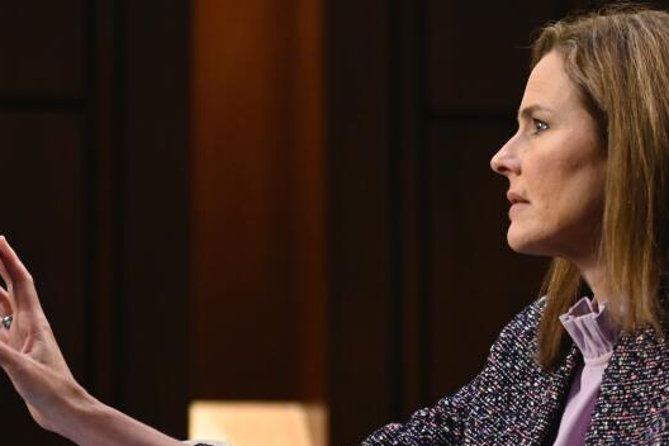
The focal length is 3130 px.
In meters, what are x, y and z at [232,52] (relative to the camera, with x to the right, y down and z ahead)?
(-0.33, -0.54, 10.00)

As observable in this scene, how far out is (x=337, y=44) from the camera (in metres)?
9.10

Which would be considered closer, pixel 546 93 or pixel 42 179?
pixel 546 93

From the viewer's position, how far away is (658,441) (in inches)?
140

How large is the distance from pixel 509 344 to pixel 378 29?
15.5ft

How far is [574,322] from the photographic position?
4089 millimetres

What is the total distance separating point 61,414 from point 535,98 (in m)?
0.89

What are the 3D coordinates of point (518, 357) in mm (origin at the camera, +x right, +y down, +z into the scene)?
(257, 188, 4374)

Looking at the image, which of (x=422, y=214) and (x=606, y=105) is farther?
(x=422, y=214)

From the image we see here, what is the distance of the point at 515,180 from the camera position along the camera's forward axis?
14.0ft

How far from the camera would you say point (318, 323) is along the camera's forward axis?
362 inches

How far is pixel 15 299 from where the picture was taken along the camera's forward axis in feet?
12.7

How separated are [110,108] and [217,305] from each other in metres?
1.24

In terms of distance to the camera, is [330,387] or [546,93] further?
[330,387]

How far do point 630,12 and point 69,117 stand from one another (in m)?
4.61

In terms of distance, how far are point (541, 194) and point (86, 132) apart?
16.0 feet

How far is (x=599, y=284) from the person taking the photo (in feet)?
13.7

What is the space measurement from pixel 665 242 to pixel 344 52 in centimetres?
516

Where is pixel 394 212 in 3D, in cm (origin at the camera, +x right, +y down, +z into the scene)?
(17, -3, 911)

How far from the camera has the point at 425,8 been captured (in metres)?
9.19

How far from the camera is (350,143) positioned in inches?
357
